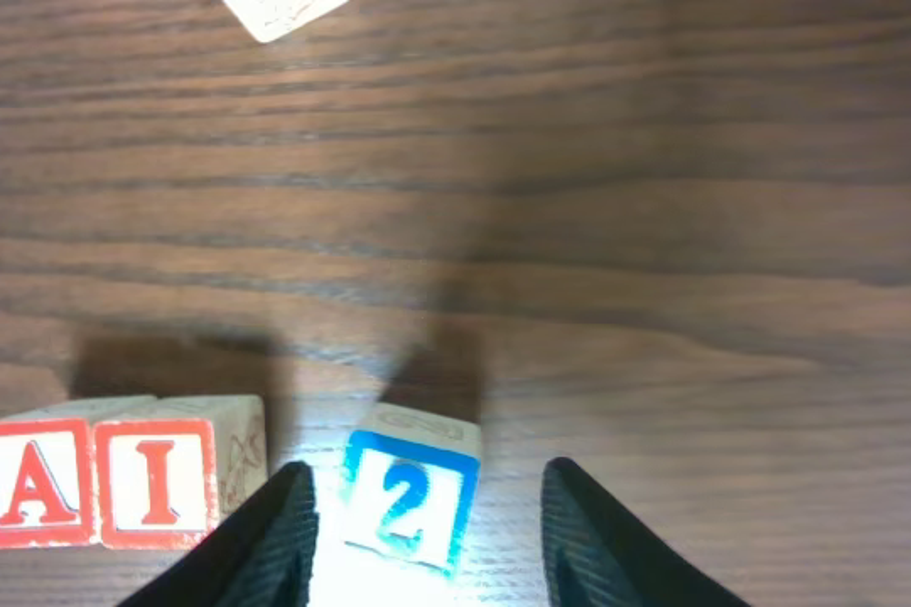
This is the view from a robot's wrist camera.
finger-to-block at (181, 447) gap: 2.5 in
